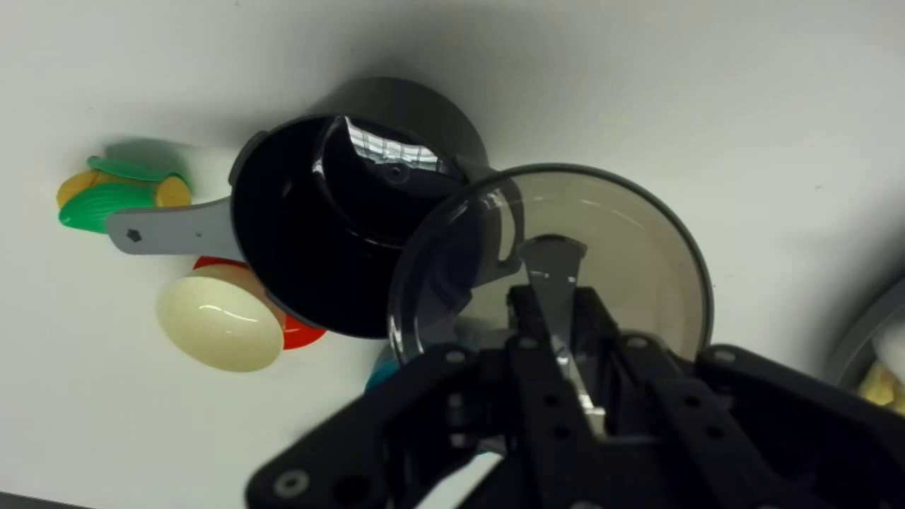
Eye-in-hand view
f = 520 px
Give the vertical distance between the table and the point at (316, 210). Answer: approximately 27 mm
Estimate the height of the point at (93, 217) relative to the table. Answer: approximately 48 mm
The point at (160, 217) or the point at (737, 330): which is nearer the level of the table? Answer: the point at (737, 330)
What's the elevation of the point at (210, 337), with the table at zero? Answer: approximately 45 mm
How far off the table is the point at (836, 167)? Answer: approximately 0 mm
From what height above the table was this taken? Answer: approximately 277 mm
